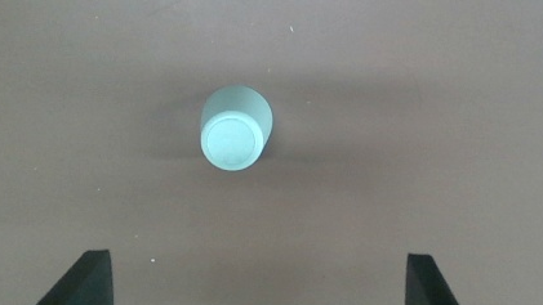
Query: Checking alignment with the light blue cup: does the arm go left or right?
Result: left
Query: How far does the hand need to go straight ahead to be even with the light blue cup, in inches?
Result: 11.0
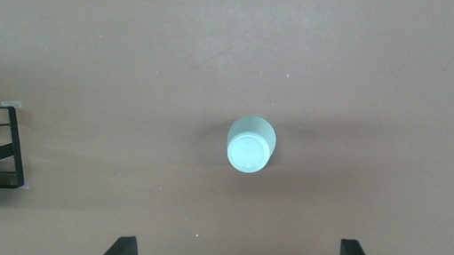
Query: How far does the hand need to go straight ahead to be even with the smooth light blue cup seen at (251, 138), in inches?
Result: 11.1
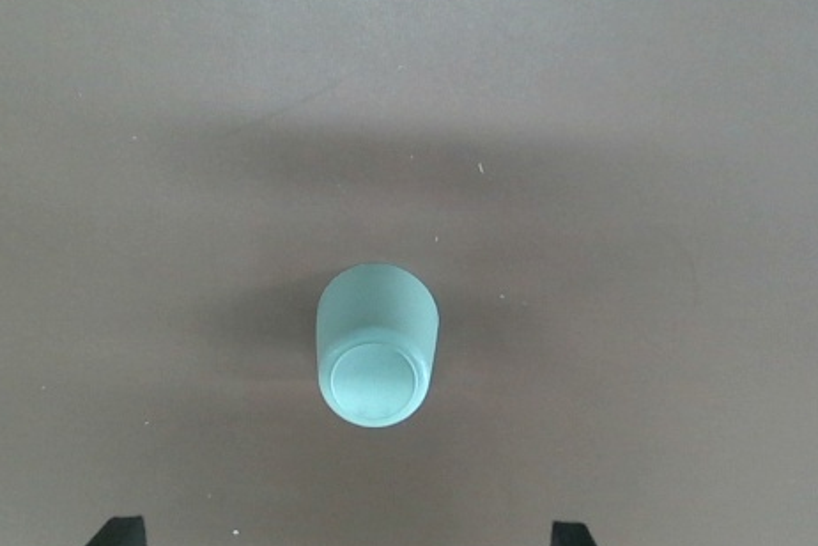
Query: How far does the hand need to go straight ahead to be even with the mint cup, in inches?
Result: 7.6
